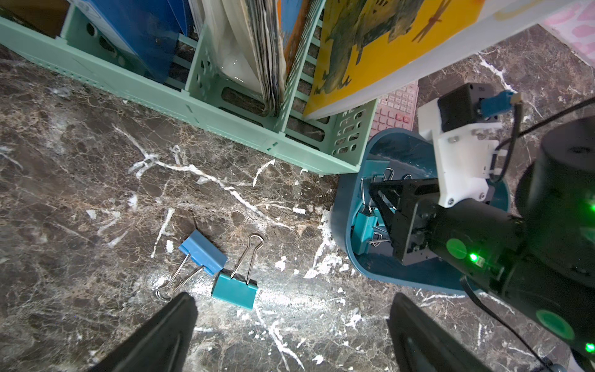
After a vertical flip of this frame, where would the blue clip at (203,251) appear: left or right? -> Left.
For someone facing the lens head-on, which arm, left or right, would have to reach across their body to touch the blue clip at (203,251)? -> Left.
